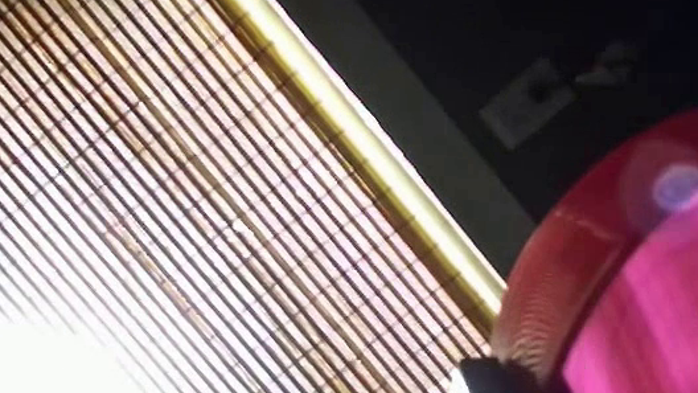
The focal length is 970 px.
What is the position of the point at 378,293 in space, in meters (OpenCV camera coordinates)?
(0.041, 0.133, 1.326)

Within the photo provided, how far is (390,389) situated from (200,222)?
34.8 cm

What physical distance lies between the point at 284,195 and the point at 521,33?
370 millimetres

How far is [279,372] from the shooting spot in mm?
1322

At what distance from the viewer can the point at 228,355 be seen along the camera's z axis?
4.328 feet

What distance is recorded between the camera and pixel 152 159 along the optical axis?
1.313m

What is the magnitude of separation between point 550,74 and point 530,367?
111.6 centimetres

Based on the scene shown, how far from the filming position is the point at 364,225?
1.324 meters

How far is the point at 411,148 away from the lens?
1.262 m

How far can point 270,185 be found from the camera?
1319mm

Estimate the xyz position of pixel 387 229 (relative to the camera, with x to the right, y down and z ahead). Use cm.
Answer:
(5.3, 4.6, 132.4)

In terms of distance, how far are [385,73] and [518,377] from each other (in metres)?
1.120

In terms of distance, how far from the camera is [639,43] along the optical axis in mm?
1206

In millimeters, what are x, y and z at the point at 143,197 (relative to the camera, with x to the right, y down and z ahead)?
(-278, 3, 1314)

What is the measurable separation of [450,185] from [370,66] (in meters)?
0.182

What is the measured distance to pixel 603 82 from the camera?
121.9 centimetres

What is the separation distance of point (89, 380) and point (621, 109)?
2.587ft

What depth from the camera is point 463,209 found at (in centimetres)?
126.5
